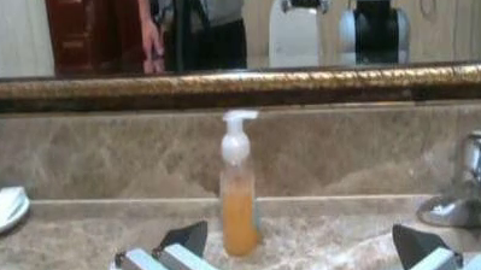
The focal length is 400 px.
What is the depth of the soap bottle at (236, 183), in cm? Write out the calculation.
True size ~ 4.1 cm
Edges: (221, 183), (253, 183)
Size in the image = 253 - 221 = 32 px
Distance from the camera = focal length * true size / size in the image = 400 * 4.1 / 32 = 51.2 cm
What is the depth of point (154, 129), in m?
0.596
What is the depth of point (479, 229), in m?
0.522
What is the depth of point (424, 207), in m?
0.555
